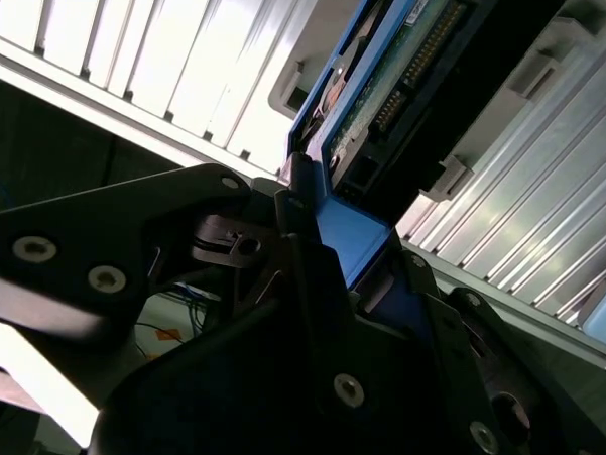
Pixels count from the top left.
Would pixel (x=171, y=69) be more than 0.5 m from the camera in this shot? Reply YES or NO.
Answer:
NO
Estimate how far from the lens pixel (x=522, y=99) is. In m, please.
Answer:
0.362 m
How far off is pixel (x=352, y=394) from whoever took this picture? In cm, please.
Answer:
6.6 cm
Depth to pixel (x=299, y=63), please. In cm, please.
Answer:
34.5 cm
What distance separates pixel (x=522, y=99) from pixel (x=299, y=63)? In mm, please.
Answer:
207 mm
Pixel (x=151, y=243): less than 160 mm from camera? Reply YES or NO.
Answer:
YES
